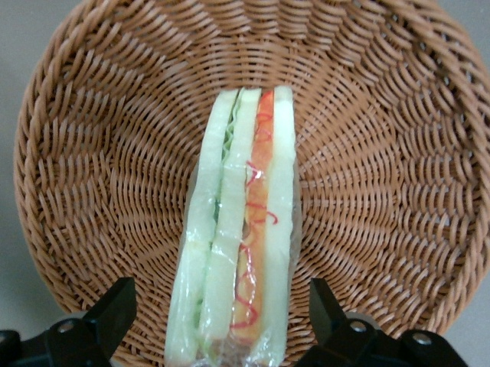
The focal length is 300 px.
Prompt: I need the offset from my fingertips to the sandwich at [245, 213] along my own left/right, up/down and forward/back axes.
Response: right 1.1cm, up 4.4cm, back 1.9cm

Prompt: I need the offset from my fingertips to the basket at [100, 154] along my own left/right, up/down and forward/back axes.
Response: left 9.5cm, up 6.7cm, forward 6.7cm

